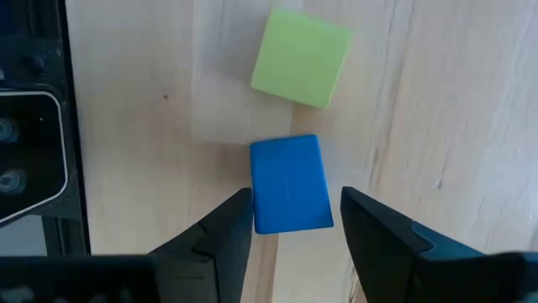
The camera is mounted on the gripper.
<question>Compare the blue block near (288, 183) and the green block near (302, 58): which is nearer the fingertips?</question>
<answer>blue block</answer>
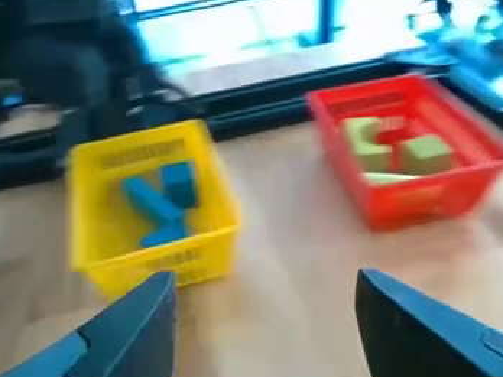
<question>Compare the red tray near (414, 194) and the yellow tray near (146, 259): which is nearer the fingertips?</question>
<answer>yellow tray</answer>
